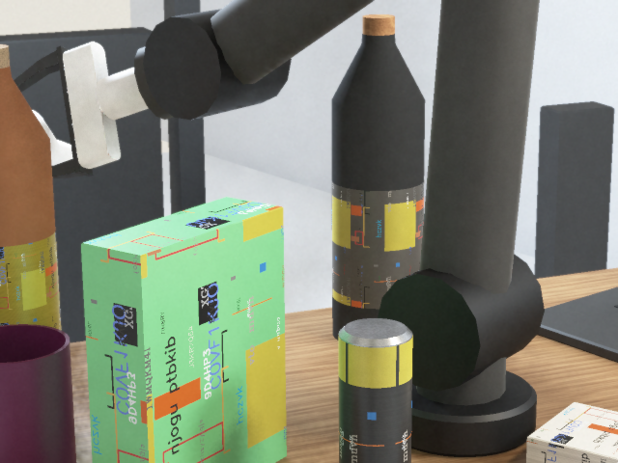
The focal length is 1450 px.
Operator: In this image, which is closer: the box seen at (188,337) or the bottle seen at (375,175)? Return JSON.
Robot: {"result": "box"}
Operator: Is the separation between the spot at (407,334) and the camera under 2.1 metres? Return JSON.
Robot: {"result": true}
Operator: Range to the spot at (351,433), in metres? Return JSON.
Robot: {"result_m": 1.034}
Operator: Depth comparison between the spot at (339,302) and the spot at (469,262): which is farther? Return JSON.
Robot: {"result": "spot at (339,302)"}
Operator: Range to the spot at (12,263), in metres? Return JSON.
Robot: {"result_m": 1.175}
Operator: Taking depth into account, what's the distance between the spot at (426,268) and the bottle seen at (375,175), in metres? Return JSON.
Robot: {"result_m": 0.212}
